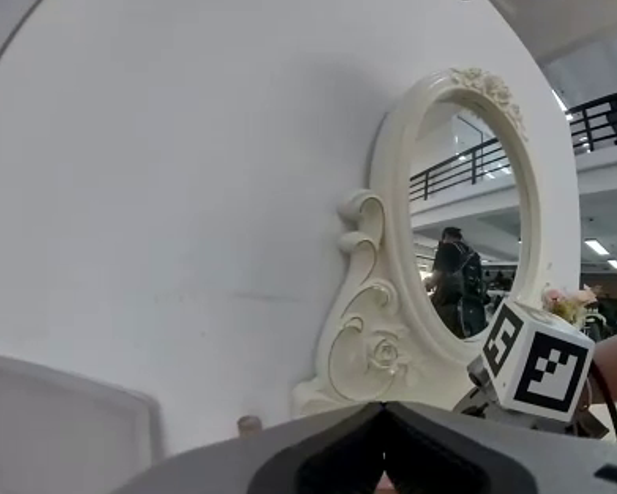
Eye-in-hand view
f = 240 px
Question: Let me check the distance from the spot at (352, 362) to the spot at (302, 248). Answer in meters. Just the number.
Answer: 0.183

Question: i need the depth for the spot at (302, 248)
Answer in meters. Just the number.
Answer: 0.361

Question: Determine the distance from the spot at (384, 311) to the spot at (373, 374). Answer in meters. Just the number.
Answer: 0.100

